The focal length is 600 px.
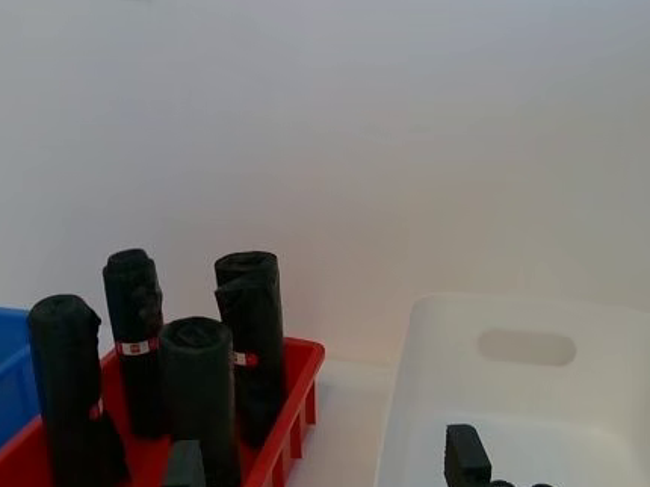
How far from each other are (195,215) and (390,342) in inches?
9.37

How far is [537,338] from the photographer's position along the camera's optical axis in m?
0.49

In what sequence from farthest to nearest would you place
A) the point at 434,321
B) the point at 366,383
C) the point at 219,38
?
the point at 366,383 → the point at 219,38 → the point at 434,321

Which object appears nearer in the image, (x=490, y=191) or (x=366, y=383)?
(x=490, y=191)

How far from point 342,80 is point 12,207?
16.17 inches

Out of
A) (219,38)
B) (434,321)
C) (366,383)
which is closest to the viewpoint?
(434,321)

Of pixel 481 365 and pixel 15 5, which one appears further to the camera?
pixel 15 5

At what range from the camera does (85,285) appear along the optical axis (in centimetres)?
68.4

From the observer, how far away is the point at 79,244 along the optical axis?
664mm

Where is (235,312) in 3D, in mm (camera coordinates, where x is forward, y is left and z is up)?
(431, 65, -50)

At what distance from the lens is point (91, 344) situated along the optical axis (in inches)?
14.59

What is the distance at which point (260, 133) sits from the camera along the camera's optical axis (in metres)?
0.56

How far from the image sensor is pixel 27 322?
35.8 centimetres

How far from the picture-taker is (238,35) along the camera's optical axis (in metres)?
0.54

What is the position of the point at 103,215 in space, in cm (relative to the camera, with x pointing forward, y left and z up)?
(64.2, 24.1, 3.0)

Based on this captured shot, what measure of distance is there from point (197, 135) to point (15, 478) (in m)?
0.34

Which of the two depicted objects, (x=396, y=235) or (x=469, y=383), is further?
(x=396, y=235)

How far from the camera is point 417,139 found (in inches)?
20.76

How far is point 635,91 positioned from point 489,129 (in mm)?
112

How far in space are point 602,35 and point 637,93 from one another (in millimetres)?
52

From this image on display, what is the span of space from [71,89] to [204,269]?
0.743 feet

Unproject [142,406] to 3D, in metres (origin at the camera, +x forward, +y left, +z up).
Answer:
(0.480, 0.150, -0.134)

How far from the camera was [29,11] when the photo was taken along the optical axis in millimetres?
583
